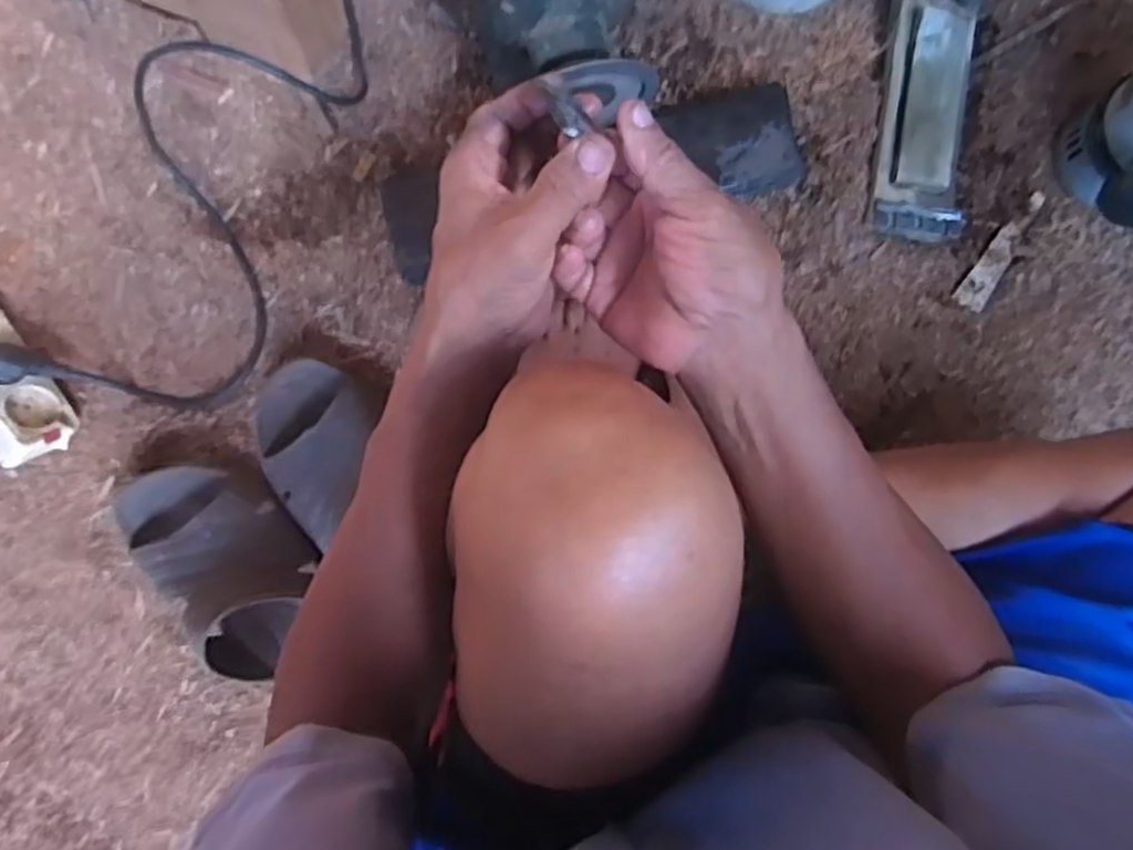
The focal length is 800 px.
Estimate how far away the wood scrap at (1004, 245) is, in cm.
79.0
